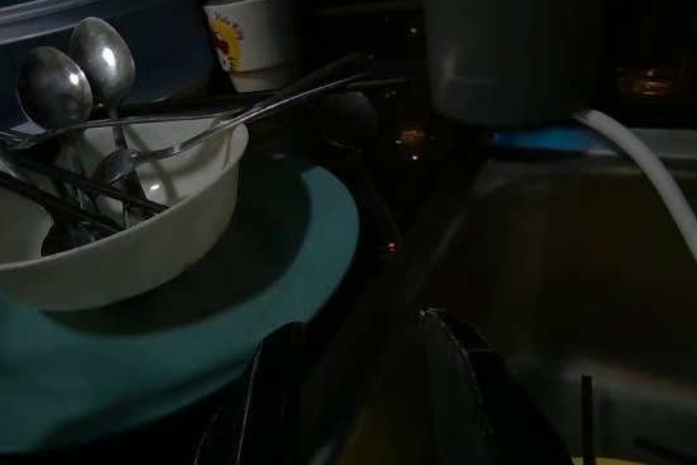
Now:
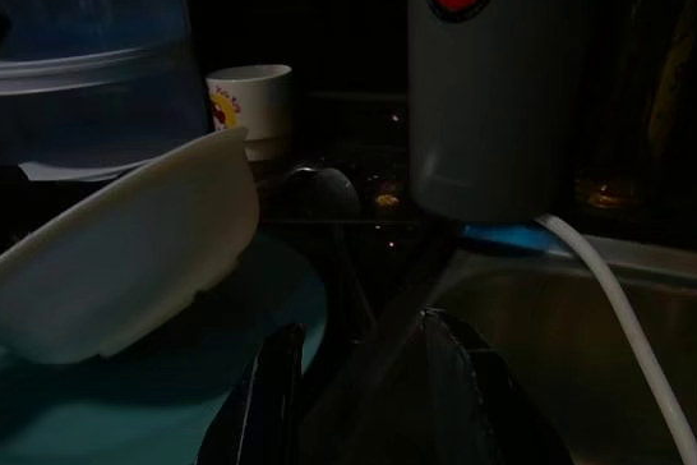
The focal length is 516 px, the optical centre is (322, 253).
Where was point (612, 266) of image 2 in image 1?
[664, 159]
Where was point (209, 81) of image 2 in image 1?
[207, 8]
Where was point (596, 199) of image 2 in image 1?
[642, 86]
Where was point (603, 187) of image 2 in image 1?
[649, 72]
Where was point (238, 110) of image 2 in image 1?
[240, 37]
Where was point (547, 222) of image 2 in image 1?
[586, 119]
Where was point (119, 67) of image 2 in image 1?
[108, 0]
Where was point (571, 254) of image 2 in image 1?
[616, 152]
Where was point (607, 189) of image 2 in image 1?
[654, 74]
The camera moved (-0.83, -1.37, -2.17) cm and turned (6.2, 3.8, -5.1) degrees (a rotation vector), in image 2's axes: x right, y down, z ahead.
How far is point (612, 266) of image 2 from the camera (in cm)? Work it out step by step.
Same point in image 1: (664, 159)
Lens distortion: small
With the camera's turn undone = (664, 159) rotated by (-6.2, -3.8, 5.1) degrees = (618, 246)
Shift in y = 246 - 266 = -20 px
Pixels from centre = 246 - 253 = -7 px
Depth = (focal length · move down - pixels from centre · move ahead) / shift = (516 · (-1.37) - (-7) · (-2.17)) / (-20) = (-706.92 - 15.19) / (-20) = -722.11 / (-20) = 36.1 cm
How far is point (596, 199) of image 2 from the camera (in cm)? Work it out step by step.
Same point in image 1: (642, 86)
Lens distortion: small
With the camera's turn undone = (642, 86) rotated by (-6.2, -3.8, 5.1) degrees = (599, 176)
Shift in y = 176 - 199 = -23 px
Pixels from centre = 176 - 253 = -77 px
Depth = (focal length · move down - pixels from centre · move ahead) / shift = (516 · (-1.37) - (-77) · (-2.17)) / (-23) = (-706.92 - 167.09) / (-23) = -874.01 / (-23) = 38.0 cm
